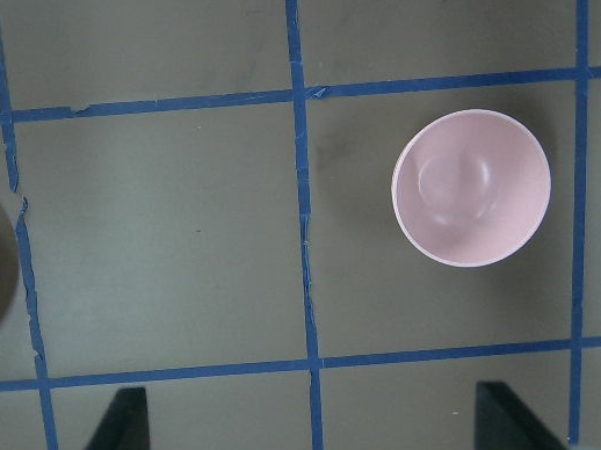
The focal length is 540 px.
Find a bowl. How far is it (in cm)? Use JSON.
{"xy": [470, 178], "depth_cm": 45.1}
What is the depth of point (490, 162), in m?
0.442
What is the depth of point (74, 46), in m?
0.436
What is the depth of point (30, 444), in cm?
49.1
